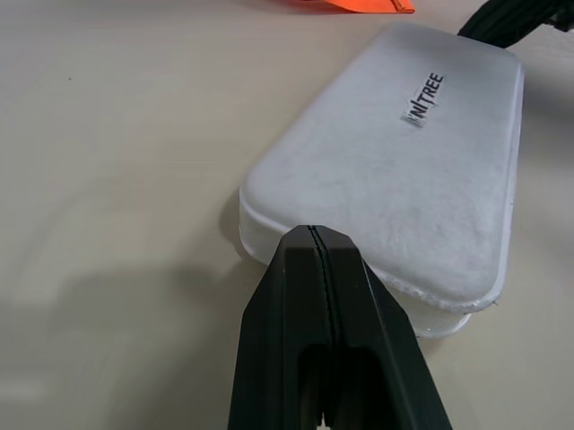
Depth estimate for the surface at (294, 301), please. No need to be exact.
Answer:
6 centimetres.
does the surface at (401, 268) exceed 4.9 centimetres in distance from the camera
Answer:
Yes.
Give the depth of the surface at (266, 273) relative to the camera. No need to be exact.
Answer:
7 centimetres.
Estimate how far from the lens the surface at (89, 271) is. No need to be exact.
Answer:
12 centimetres.
depth of the surface at (488, 177)
No need to be exact.
Answer:
12 centimetres.
Not the pixel distance, the real one: how far is the surface at (488, 177) from the surface at (447, 273)? No need to be exact.
Answer:
5 centimetres.
